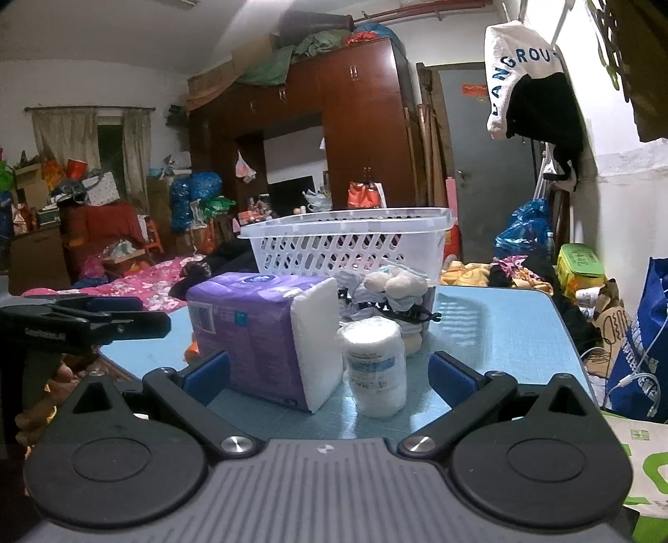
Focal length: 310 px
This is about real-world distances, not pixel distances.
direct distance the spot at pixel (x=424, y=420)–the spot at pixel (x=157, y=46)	4.3m
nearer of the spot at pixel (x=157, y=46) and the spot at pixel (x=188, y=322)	The spot at pixel (x=188, y=322)
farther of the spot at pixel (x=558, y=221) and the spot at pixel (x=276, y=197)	The spot at pixel (x=276, y=197)
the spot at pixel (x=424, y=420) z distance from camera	0.2m
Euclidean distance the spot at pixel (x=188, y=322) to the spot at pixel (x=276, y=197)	3.0m
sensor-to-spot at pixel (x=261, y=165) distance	3.5m
